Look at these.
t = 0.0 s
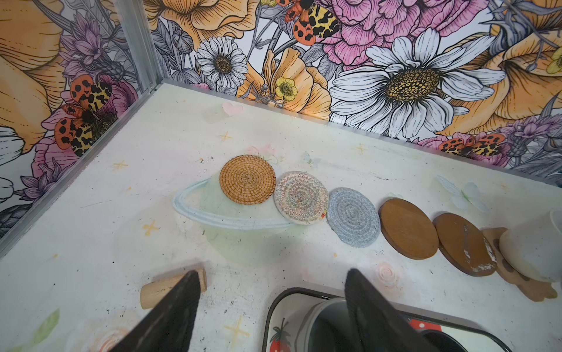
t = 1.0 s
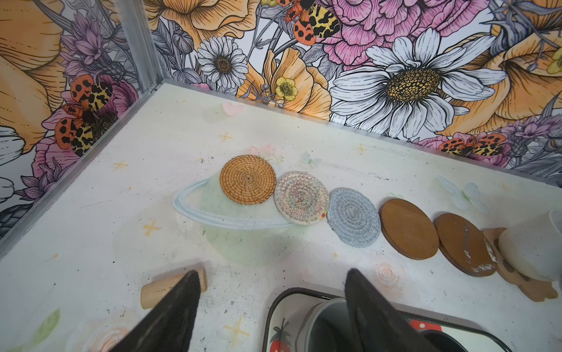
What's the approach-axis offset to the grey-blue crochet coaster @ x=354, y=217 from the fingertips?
about 8.9 inches
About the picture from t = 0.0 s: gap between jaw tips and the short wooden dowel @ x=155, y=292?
about 8.7 inches
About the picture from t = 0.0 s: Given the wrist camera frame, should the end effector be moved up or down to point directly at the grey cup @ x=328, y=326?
down
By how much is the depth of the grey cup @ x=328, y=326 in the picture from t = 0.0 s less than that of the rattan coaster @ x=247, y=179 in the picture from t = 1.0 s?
5.0 inches
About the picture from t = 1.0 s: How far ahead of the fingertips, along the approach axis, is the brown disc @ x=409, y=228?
about 8.6 inches
